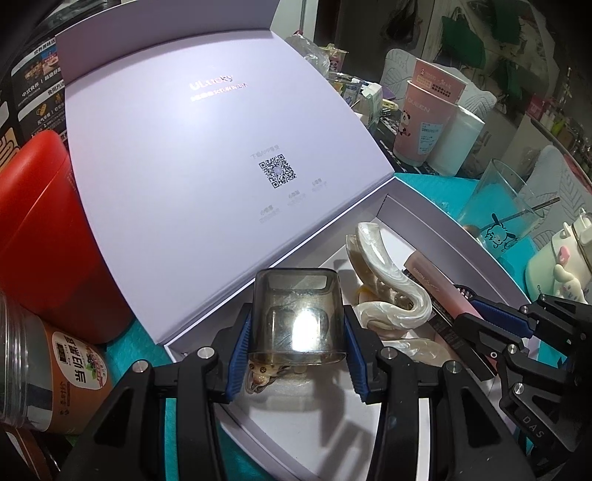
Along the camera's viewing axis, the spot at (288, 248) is 129 millimetres out.
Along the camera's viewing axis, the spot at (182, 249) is 104 millimetres out.
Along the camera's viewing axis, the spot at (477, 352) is 104 millimetres out.
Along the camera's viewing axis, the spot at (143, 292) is 92 millimetres out.
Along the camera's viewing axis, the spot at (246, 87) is 134 millimetres out.
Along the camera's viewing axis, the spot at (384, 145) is 355 millimetres out.
